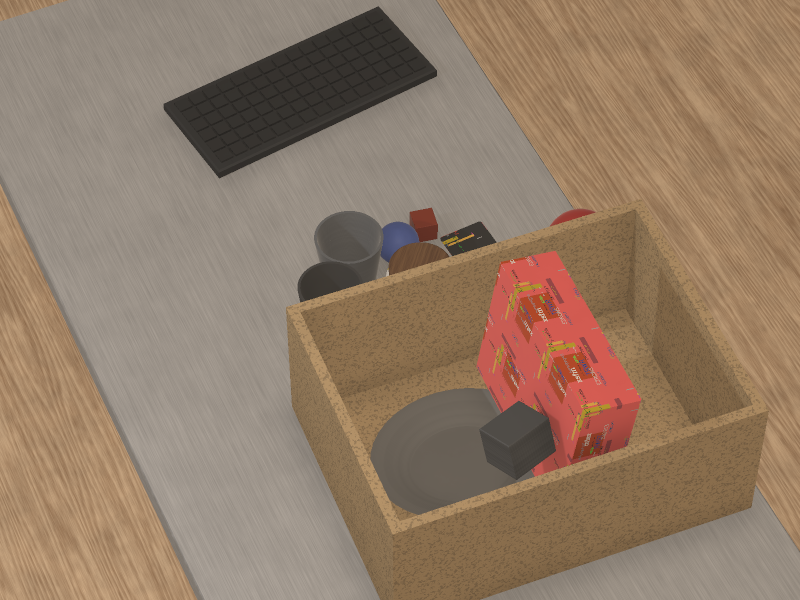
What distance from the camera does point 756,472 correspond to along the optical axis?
8.554ft

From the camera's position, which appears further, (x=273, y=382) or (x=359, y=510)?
(x=273, y=382)

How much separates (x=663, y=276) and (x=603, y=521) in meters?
0.279

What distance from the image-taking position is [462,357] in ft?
9.100

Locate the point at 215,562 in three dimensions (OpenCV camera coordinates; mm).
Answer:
(-189, 269, 2617)

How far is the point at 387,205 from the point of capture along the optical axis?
2.923 meters

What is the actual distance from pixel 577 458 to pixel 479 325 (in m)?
0.275

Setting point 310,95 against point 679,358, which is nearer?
point 679,358

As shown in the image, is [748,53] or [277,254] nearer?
[277,254]

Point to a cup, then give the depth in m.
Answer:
(350,242), 2.829 m

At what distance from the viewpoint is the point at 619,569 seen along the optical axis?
8.563ft

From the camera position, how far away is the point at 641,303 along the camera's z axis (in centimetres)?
276.5

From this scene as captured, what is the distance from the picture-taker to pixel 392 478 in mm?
2647

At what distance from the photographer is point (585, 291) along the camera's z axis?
276.9 centimetres

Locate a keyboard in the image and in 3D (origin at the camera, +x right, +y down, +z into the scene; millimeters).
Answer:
(299, 91), at (-119, -246, 3014)

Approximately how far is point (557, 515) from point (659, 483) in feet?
0.366

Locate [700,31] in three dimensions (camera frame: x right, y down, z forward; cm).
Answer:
(49.6, -44.3, 421.2)

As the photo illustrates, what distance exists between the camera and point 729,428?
2.523 meters

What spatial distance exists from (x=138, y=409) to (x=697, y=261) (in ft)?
4.540
